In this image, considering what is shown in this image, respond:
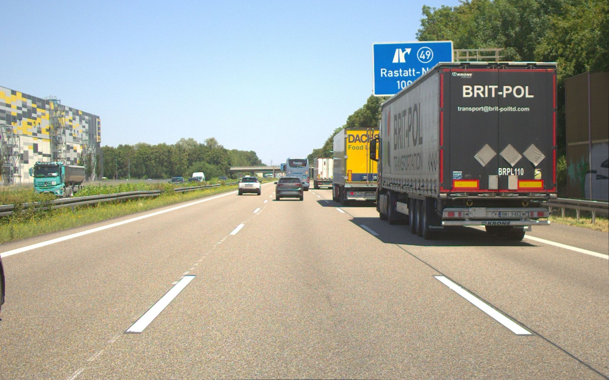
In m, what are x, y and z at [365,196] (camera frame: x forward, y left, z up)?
(53.53, -3.10, -0.50)

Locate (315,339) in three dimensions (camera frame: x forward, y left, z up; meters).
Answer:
(10.19, -0.12, -1.43)

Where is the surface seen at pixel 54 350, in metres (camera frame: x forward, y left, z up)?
(9.52, 2.18, -1.43)

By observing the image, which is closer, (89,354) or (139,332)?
(89,354)

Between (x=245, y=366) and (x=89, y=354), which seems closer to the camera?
(x=245, y=366)

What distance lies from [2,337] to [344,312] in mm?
3934

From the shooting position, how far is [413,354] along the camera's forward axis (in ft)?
30.9

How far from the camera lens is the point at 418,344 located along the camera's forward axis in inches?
393

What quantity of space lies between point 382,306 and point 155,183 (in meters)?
48.7

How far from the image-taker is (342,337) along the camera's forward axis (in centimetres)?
1059

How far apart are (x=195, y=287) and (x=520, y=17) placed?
53561 mm

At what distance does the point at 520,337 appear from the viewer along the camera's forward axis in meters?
10.4

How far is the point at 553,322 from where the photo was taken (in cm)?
1153

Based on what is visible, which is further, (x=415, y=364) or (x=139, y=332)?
(x=139, y=332)

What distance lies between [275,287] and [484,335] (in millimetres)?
4915

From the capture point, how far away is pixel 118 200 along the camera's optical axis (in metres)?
47.9

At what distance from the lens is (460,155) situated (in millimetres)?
22263

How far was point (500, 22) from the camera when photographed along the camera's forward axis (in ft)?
219

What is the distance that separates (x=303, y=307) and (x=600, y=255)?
10306 millimetres

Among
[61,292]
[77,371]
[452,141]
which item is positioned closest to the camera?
[77,371]

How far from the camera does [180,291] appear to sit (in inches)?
563

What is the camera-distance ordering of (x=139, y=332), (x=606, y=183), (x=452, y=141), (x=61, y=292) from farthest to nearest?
(x=606, y=183) > (x=452, y=141) > (x=61, y=292) > (x=139, y=332)

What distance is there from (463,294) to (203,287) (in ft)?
11.6
